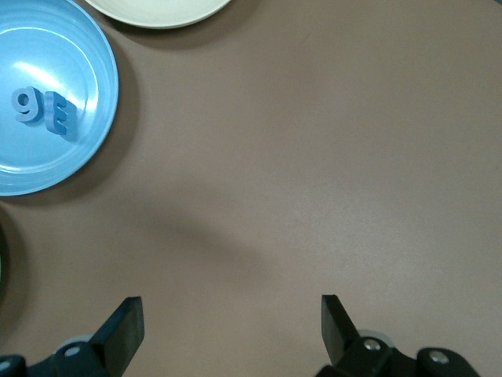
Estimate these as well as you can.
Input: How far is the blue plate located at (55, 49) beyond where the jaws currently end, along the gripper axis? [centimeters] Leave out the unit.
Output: 15.9
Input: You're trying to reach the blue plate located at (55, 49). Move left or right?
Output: left
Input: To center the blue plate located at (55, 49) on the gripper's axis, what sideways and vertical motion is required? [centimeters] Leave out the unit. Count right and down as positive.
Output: -18.4, -18.3
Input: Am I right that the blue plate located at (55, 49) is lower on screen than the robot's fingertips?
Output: no
